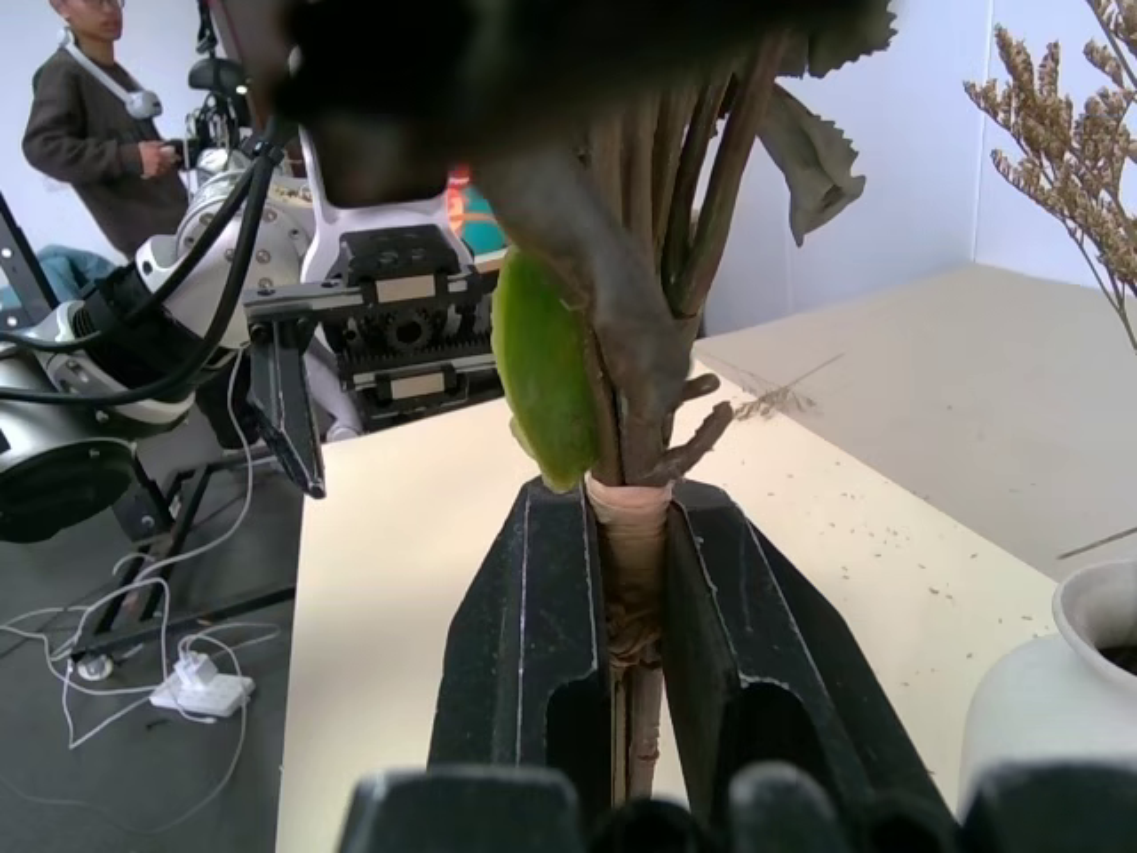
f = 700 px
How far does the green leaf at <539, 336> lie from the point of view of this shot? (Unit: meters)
0.070 meters.
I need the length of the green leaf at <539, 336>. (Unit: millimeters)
25 millimeters.
